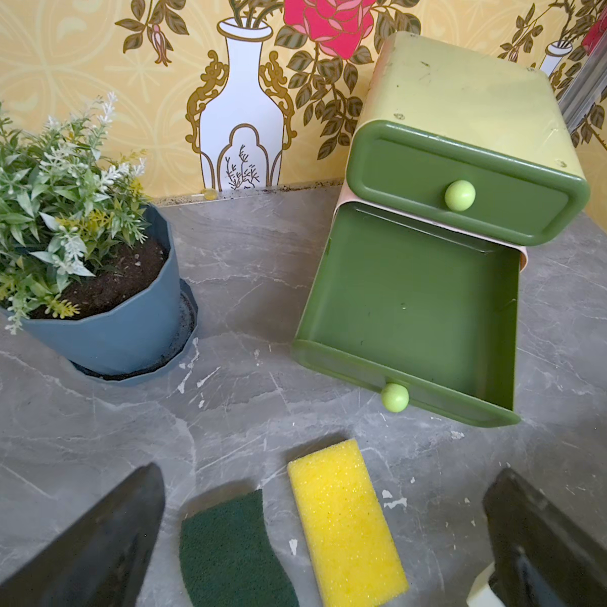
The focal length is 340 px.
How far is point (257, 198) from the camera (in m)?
0.535
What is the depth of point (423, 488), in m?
0.334
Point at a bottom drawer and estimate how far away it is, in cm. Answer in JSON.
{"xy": [412, 308], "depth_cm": 36.4}
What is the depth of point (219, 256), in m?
0.456
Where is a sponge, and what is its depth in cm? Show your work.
Pixel: (357, 567)
Edge pixels: (307, 542), (383, 516)
Size in pixels = √((383 − 307)² + (542 − 516)²) = 80 px
True size ≈ 6.9 cm
Depth = focal length × true size ÷ size in pixels = 340 × 6.9 ÷ 80 = 29.3 cm
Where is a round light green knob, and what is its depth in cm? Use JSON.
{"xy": [459, 194], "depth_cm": 28.2}
